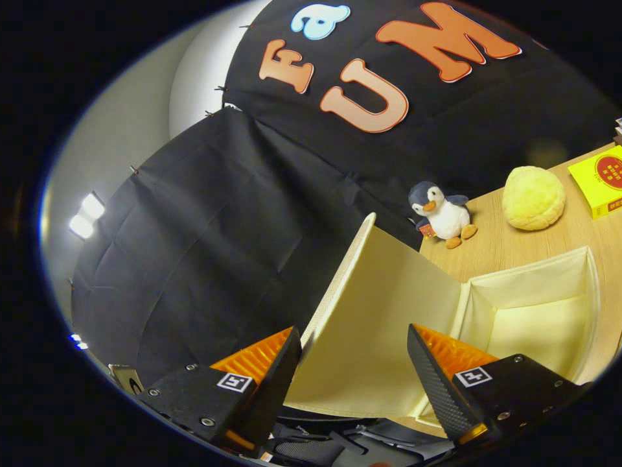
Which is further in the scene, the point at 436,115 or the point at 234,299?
the point at 234,299

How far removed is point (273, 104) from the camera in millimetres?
855

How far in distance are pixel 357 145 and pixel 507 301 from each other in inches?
33.05

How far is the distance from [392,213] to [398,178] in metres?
0.21

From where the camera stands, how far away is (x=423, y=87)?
0.44 m

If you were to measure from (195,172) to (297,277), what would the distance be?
29.43 inches

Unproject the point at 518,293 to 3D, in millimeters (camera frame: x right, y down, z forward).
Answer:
(317, 107, 200)

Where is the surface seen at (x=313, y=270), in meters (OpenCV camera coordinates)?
(0.007, 0.180, 0.905)

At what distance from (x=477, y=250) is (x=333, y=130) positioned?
30.51 inches

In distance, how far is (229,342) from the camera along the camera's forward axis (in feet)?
2.39

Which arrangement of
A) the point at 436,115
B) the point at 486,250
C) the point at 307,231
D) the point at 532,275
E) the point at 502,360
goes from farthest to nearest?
the point at 307,231 > the point at 436,115 > the point at 486,250 > the point at 532,275 > the point at 502,360

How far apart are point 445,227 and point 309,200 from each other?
25.46 inches

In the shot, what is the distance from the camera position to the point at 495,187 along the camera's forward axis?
21.82 inches

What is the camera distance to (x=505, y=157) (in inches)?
17.12

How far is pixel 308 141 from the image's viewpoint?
3.185 feet

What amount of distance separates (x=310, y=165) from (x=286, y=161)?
0.412 ft

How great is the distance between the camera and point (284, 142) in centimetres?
100.5

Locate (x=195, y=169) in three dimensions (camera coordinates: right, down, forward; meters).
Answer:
(-0.582, -0.354, 0.892)

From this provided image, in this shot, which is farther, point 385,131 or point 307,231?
point 307,231

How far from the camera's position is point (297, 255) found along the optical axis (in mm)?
905

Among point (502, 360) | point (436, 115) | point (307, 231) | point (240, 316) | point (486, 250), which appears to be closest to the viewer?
point (502, 360)

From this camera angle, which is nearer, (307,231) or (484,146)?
(484,146)

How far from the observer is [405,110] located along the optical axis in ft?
1.84
